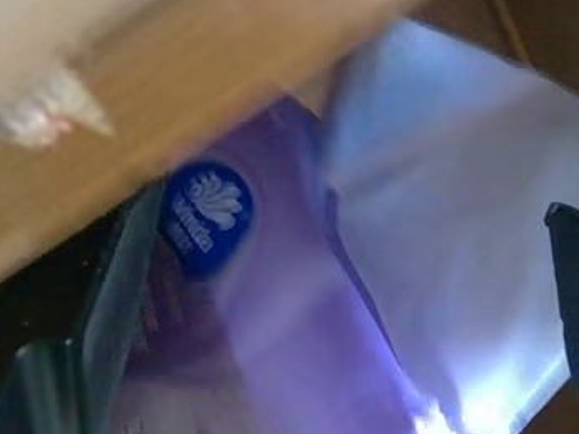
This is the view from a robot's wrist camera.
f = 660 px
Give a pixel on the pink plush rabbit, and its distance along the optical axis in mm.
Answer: I don't see a pink plush rabbit.
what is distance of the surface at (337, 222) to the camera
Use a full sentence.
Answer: The camera is separated from the surface at (337, 222) by 126 mm.
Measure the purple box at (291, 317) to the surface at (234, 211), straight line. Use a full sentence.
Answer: The surface at (234, 211) lies at a distance from the purple box at (291, 317) of about 24 mm.
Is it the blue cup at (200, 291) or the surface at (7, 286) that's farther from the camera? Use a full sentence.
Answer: I can't tell, because I don't see any blue cup.
